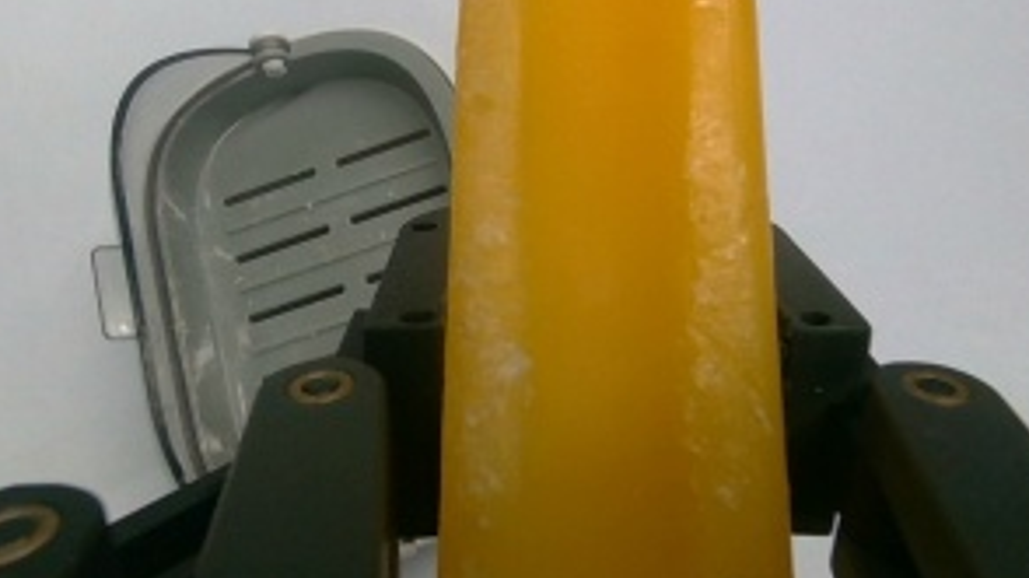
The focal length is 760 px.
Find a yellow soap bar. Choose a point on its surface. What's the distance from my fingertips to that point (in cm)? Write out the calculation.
Where the fingertips would meet: at (569, 254), depth: about 10.8 cm
Yellow soap bar: at (614, 576), depth: about 6.8 cm
Forward = object depth - fingertip depth = 6.8 - 10.8 = -4.0 cm
Right of the fingertips: about 0.2 cm
Down from the fingertips: about 3.0 cm
Distance = sqrt(forward^2 + right^2 + down^2) = sqrt((-4.0)^2 + 0.2^2 + 3.0^2) = 5.0 cm
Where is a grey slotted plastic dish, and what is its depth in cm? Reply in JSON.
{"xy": [281, 138], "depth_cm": 20.0}
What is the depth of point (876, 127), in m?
0.268
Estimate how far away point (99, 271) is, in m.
0.148
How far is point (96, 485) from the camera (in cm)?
19.9
